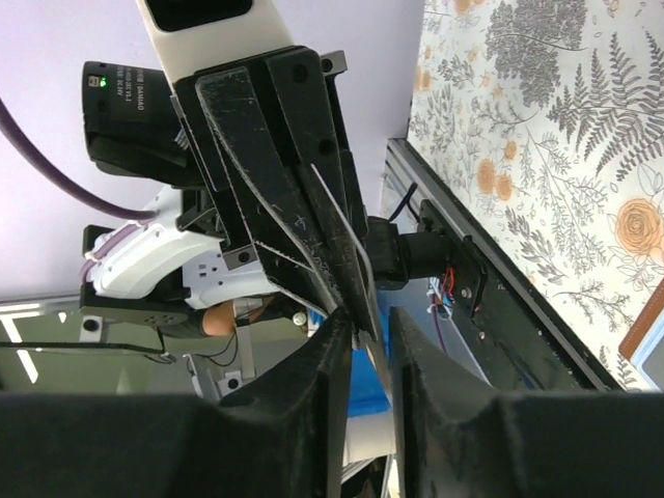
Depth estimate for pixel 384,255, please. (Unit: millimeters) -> It's 551 millimeters away.
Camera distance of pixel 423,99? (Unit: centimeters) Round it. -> 66 centimeters.
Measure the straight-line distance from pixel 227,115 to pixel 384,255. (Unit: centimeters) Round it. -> Around 39 centimeters, point to point.
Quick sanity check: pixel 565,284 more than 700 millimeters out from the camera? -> Nope
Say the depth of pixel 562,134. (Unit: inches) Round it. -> The camera is 14 inches from pixel 562,134.
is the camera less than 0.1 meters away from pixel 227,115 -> Nope
